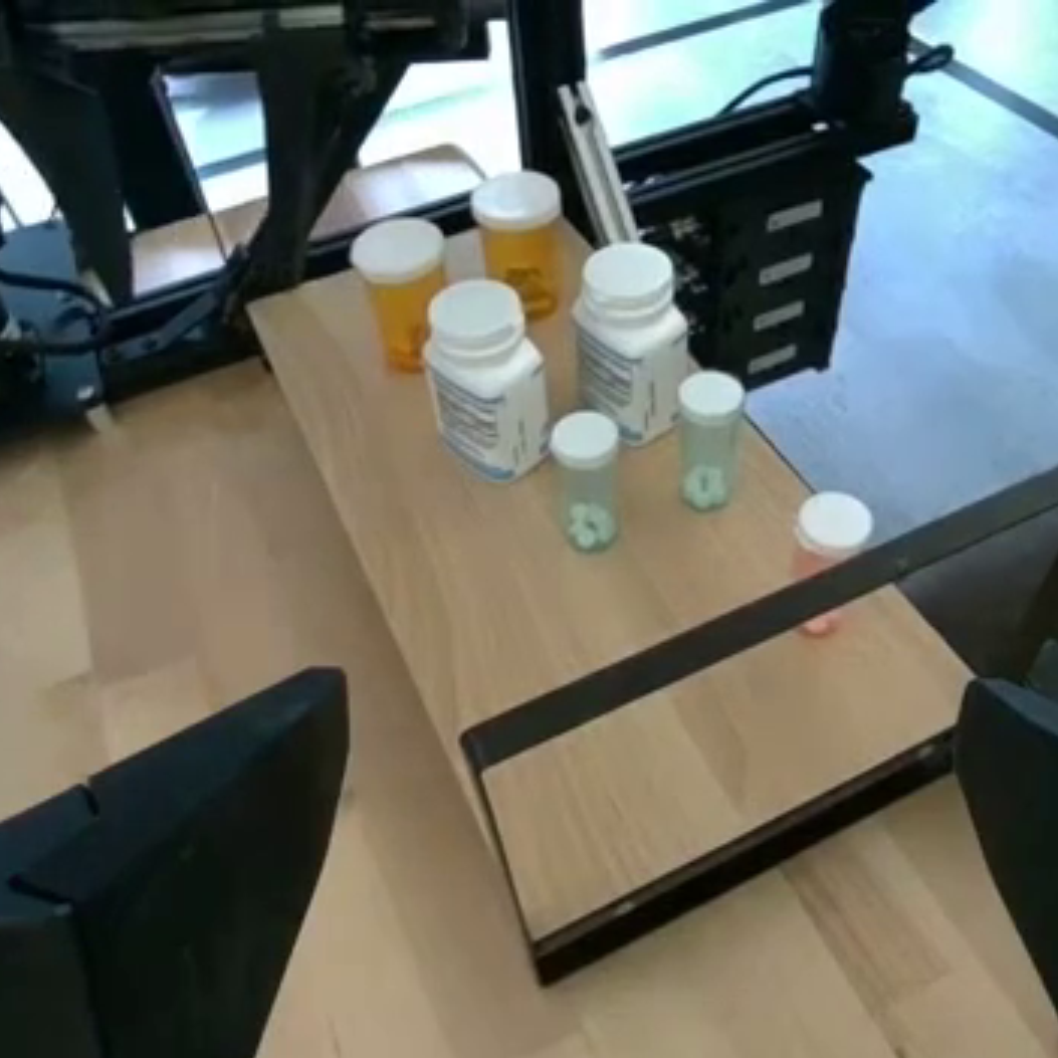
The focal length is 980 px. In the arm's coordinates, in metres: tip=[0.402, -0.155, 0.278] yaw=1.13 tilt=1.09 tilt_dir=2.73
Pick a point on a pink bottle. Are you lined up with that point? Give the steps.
Pink bottle: at (836, 522)
Where the gripper would land if lowered vertically: below the image
Error right in the image ≈ 0.077 m
Error up in the image ≈ 0.186 m
Image right, in the arm's axes = (cos(yaw), sin(yaw)) = (cos(1.13), sin(1.13)) = (0.427, 0.904)
Image up, in the arm's axes = (-sin(yaw), cos(yaw)) = (-0.904, 0.427)
Move = error right · image right + error up · image up = 0.077 · (0.427, 0.904) + 0.186 · (-0.904, 0.427) = (-0.135, 0.149) m
New position = tip + move = (0.402, -0.155) + (-0.135, 0.149) = (0.267, -0.006) m
Distance to move = √((-0.135)² + 0.149²) = 0.201 m
Lined up (within 0.02 m)? 0.201 ≥ 0.02, so no
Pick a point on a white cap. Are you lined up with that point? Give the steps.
White cap: at (399, 245)
Where the gripper would land if lowered vertically: below the image
Error right in the image ≈ -0.100 m
Error up in the image ≈ 0.365 m
Image right, in the arm's axes = (cos(yaw), sin(yaw)) = (cos(1.13), sin(1.13)) = (0.427, 0.904)
Image up, in the arm's axes = (-sin(yaw), cos(yaw)) = (-0.904, 0.427)
Move = error right · image right + error up · image up = -0.100 · (0.427, 0.904) + 0.365 · (-0.904, 0.427) = (-0.373, 0.065) m
New position = tip + move = (0.402, -0.155) + (-0.373, 0.065) = (0.029, -0.090) m
Distance to move = √((-0.373)² + 0.065²) = 0.379 m
Lined up (within 0.02 m)? 0.379 ≥ 0.02, so no
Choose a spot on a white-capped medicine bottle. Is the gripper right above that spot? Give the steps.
White-capped medicine bottle: at (480, 357)
Where the gripper would land if lowered vertically: below the image
Error right in the image ≈ -0.055 m
Error up in the image ≈ 0.274 m
Image right, in the arm's axes = (cos(yaw), sin(yaw)) = (cos(1.13), sin(1.13)) = (0.427, 0.904)
Image up, in the arm's axes = (-sin(yaw), cos(yaw)) = (-0.904, 0.427)
Move = error right · image right + error up · image up = -0.055 · (0.427, 0.904) + 0.274 · (-0.904, 0.427) = (-0.271, 0.067) m
New position = tip + move = (0.402, -0.155) + (-0.271, 0.067) = (0.131, -0.088) m
Distance to move = √((-0.271)² + 0.067²) = 0.279 m
Lined up (within 0.02 m)? 0.279 ≥ 0.02, so no
